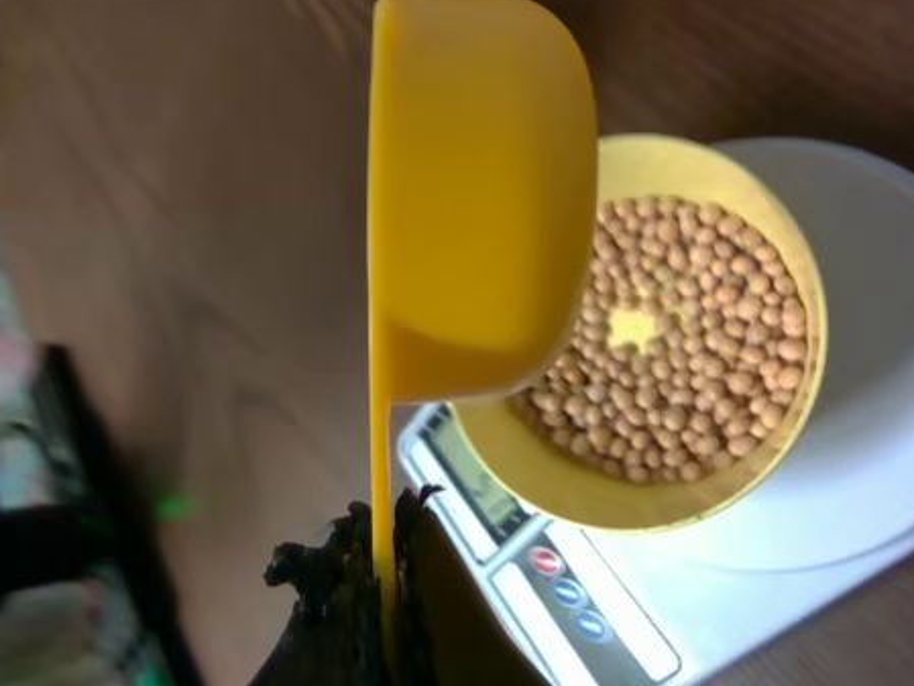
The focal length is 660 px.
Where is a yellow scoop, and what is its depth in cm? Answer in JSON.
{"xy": [481, 84], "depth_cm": 8.6}
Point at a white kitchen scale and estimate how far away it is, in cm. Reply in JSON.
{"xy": [634, 611], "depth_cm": 24.7}
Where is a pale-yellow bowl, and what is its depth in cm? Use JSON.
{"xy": [652, 163], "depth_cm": 20.2}
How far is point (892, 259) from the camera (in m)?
0.188
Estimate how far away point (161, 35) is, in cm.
56.6
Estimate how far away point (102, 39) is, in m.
0.648
